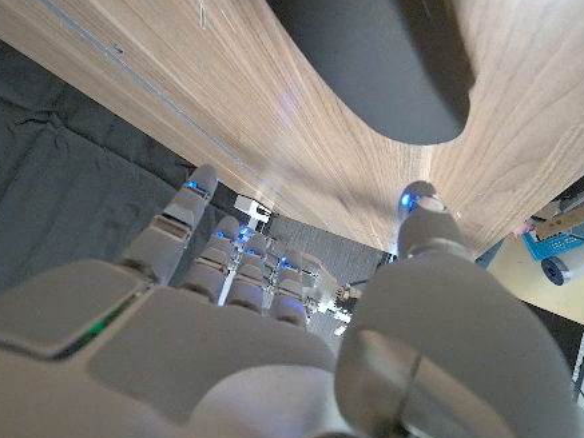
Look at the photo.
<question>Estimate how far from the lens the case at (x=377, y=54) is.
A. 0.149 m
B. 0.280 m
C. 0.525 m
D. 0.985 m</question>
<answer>A.</answer>
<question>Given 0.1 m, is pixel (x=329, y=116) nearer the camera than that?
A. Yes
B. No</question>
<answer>B.</answer>
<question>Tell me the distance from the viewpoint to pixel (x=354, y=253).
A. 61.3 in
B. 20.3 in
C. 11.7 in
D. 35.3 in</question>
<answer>A.</answer>
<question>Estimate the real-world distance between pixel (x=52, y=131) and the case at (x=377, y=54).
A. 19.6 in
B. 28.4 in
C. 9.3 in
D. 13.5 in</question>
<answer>B.</answer>
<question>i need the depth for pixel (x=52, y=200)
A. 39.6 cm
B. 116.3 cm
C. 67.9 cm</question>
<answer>C.</answer>
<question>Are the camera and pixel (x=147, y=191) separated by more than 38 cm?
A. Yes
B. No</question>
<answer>A.</answer>
